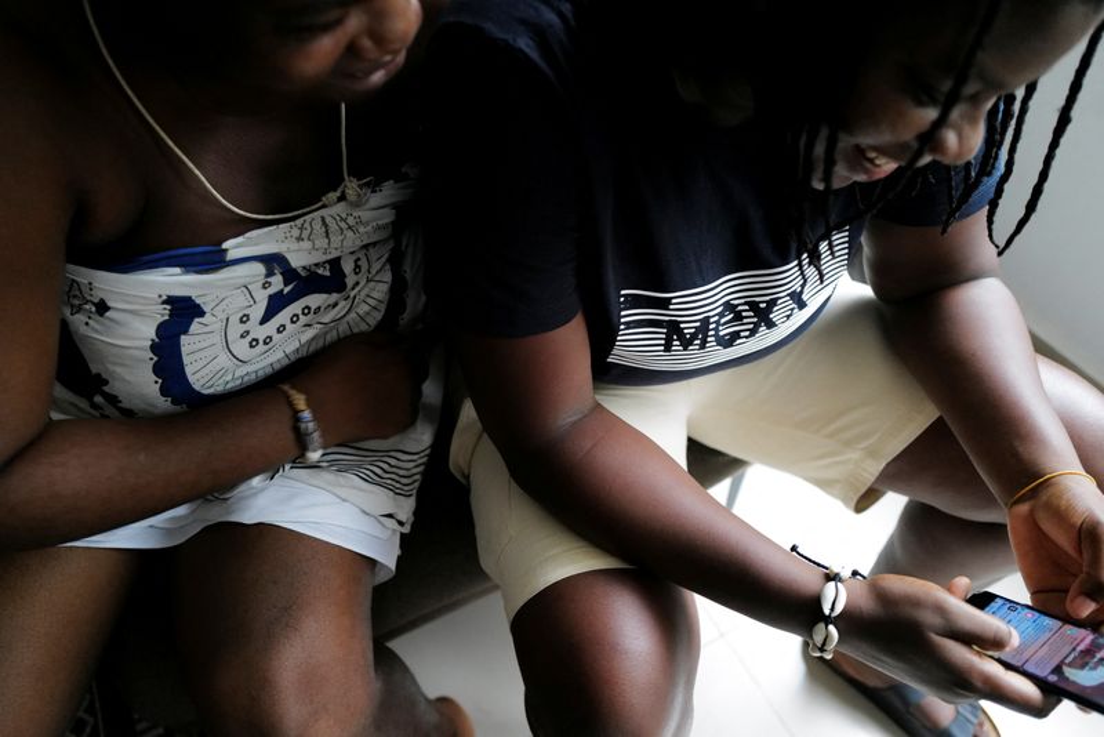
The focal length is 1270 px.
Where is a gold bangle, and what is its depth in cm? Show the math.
Pixel: (1042, 482)
Edge pixels: (1005, 503), (1082, 471)
Size in pixels = √((1082 − 1005)² + (503 − 471)²) = 83 px
Actual size ≈ 5.9 cm
Distance from the camera = focal length × actual size ÷ size in pixels = 1270 × 5.9 ÷ 83 = 90.3 cm
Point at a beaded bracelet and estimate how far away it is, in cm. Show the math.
Pixel: (828, 606)
Edge pixels: (825, 659), (830, 566)
Size in pixels = √((830 − 825)² + (659 − 566)²) = 93 px
Actual size ≈ 6.2 cm
Distance from the camera = focal length × actual size ÷ size in pixels = 1270 × 6.2 ÷ 93 = 84.7 cm
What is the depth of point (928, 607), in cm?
84.1
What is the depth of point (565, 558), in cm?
88.5
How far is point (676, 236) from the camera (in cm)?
83.3
